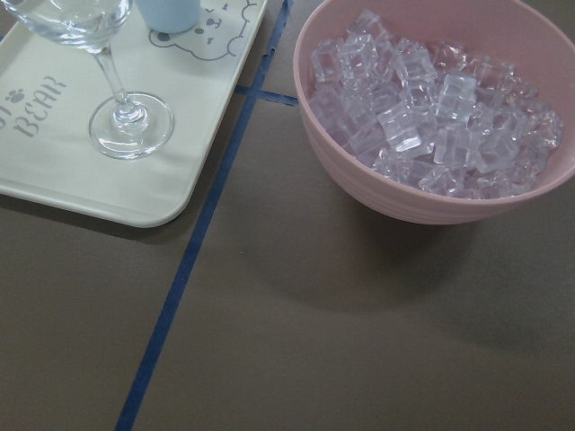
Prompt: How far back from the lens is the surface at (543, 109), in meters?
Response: 0.303 m

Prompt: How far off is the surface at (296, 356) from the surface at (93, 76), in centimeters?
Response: 30.7 cm

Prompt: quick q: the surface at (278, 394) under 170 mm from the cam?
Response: no

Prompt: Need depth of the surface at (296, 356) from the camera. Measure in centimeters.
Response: 28.0 cm

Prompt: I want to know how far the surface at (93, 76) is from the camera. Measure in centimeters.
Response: 38.3 cm

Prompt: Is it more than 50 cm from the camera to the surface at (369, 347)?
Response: no

